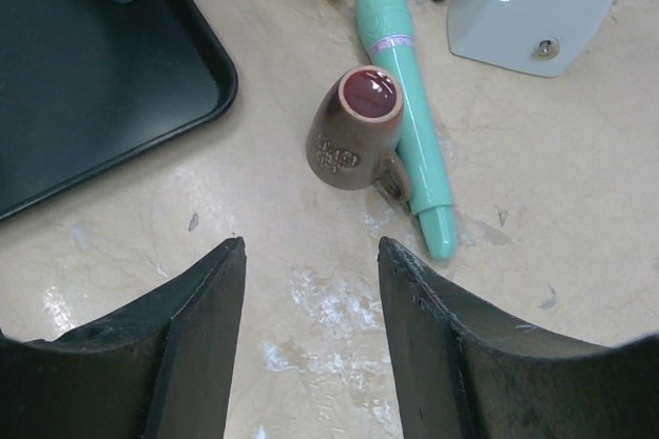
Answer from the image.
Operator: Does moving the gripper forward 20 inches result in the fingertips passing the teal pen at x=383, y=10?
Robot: Yes.
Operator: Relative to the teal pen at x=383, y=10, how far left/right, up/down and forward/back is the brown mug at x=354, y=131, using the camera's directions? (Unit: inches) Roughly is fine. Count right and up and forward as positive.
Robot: (-1, -4, -3)
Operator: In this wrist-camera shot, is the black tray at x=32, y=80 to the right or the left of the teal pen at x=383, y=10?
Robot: left
